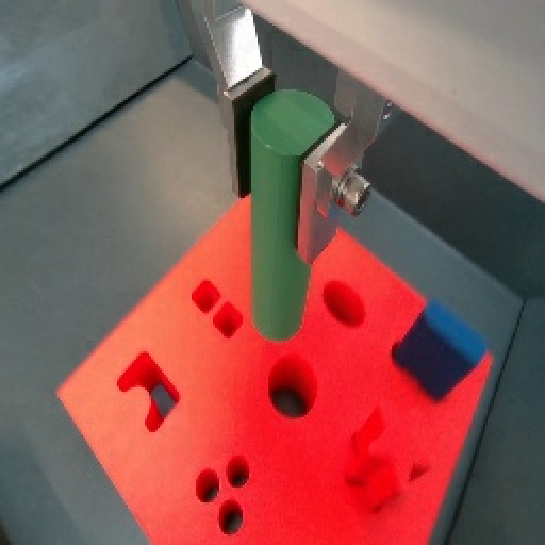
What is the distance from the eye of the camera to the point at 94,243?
1.135ft

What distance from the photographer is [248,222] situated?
30.3 cm

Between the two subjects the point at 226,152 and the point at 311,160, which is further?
the point at 226,152

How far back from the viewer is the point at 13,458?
25.5cm

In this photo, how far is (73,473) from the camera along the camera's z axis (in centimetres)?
25.2

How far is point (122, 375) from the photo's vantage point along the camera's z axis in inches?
9.34

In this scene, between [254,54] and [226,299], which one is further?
[226,299]

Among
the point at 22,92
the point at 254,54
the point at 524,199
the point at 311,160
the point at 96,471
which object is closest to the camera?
the point at 311,160

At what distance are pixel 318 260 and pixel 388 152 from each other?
0.155 metres

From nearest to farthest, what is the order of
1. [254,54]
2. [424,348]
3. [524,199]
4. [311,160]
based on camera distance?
[311,160] → [254,54] → [424,348] → [524,199]

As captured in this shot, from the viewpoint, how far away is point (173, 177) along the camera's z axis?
39.3cm

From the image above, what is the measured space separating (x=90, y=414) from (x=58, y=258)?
0.550ft

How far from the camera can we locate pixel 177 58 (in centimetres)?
48.6

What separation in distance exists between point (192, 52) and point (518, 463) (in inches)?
20.84

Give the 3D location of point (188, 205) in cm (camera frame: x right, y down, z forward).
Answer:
(-8.8, -5.7, 37.5)

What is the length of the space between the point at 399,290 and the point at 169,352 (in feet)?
0.620

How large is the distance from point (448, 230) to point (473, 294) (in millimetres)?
57

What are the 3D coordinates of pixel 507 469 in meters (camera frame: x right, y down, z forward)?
(0.180, 0.110, 0.245)

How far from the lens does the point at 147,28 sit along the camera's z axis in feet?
1.516

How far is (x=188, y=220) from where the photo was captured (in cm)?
36.5

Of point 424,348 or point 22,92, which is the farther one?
point 22,92

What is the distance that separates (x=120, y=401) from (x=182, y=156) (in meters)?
0.251

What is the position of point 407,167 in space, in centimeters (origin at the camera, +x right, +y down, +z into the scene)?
(15.5, -8.7, 36.4)
